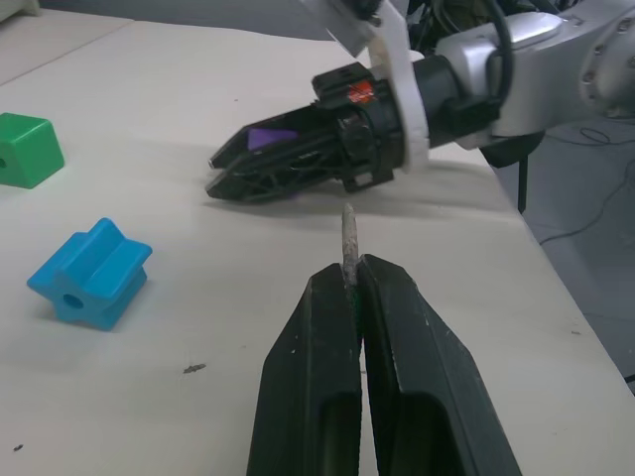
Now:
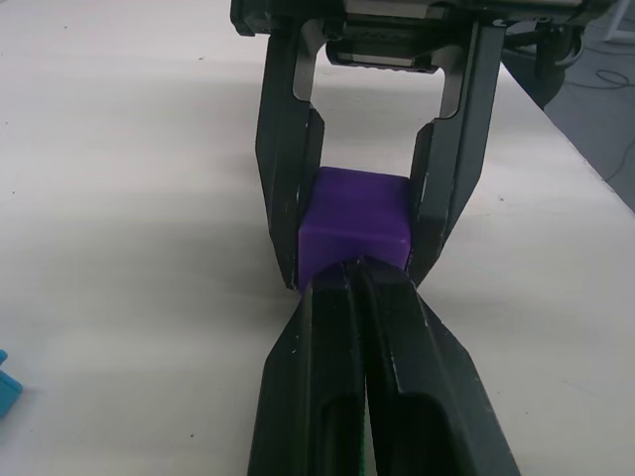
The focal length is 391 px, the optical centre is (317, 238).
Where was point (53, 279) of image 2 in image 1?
[151, 229]
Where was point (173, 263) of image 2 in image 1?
[227, 226]
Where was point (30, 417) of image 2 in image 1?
[150, 296]
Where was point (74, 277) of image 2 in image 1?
[165, 229]
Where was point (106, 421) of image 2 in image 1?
[194, 302]
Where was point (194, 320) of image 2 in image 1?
[242, 258]
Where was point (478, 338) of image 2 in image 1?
hidden
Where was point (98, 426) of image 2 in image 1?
[189, 303]
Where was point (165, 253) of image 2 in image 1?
[221, 221]
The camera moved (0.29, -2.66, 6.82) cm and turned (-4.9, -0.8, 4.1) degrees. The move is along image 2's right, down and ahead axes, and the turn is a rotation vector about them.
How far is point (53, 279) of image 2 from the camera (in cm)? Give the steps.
Same point in image 1: (151, 229)
Lens distortion: small
Corrected for the turn = (151, 229) rotated by (4.9, 0.8, -4.1) degrees = (155, 207)
Disparity in x = 155 − 53 = 102 px
Pixels from centre = 155 − 317 = -162 px
Depth = (focal length × move right − pixels from centre × move ahead) ÷ disparity = (391 × 0.29 − (-162) × 6.82) ÷ 102 = (113.39 − (-1104.84)) ÷ 102 = 1218.23 ÷ 102 = 11.9 cm
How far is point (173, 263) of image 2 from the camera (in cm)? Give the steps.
Same point in image 1: (227, 226)
Lens distortion: small
Corrected for the turn = (227, 226) rotated by (4.9, 0.8, -4.1) degrees = (230, 199)
Disparity in y = 199 − 263 = -64 px
Pixels from centre = 199 − 238 = -39 px
Depth = (focal length × move down − pixels from centre × move ahead) ÷ disparity = (391 × (-2.66) − (-39) × 6.82) ÷ (-64) = (-1040.06 − (-265.98)) ÷ (-64) = -774.08 ÷ (-64) = 12.1 cm
